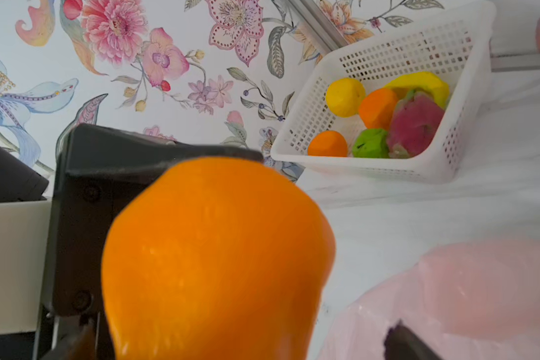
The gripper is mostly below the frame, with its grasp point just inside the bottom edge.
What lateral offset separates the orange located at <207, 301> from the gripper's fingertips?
Left 0.008 m.
